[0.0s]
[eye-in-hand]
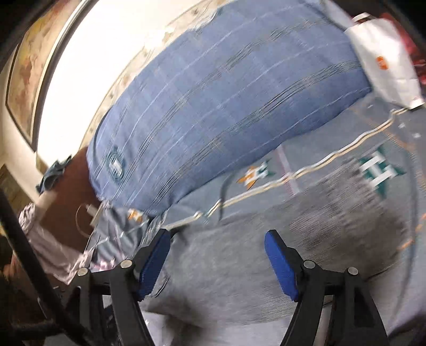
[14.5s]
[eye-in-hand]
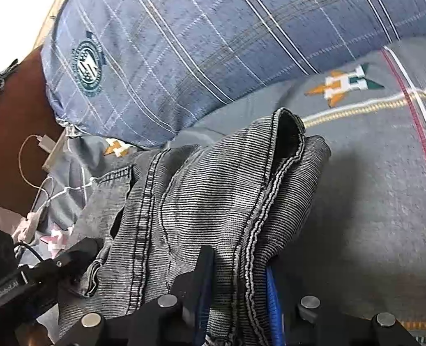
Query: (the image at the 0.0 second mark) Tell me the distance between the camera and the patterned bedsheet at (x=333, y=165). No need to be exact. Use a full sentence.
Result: In camera coordinates, the patterned bedsheet at (x=333, y=165) has a depth of 0.24m.
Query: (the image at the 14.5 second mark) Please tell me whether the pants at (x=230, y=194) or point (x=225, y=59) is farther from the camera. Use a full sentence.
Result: Seen from the camera, of the pants at (x=230, y=194) and point (x=225, y=59) the further one is point (x=225, y=59).
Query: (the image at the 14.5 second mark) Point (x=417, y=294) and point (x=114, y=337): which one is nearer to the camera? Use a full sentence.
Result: Looking at point (x=417, y=294) and point (x=114, y=337), what sits nearer the lens is point (x=114, y=337).
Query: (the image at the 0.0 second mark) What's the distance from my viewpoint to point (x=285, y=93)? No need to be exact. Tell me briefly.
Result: The depth of point (x=285, y=93) is 0.34m.
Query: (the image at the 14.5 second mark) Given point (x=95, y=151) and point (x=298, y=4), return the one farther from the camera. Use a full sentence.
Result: Looking at point (x=95, y=151) and point (x=298, y=4), the one further back is point (x=95, y=151).
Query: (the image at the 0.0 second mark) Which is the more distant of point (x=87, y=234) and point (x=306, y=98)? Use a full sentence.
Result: Between point (x=87, y=234) and point (x=306, y=98), the more distant from the lens is point (x=87, y=234).
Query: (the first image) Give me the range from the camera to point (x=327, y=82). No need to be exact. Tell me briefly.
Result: Point (x=327, y=82) has a depth from the camera of 0.29m.
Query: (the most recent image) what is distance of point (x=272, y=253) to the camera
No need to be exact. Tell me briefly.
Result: The distance from the camera to point (x=272, y=253) is 0.11m.
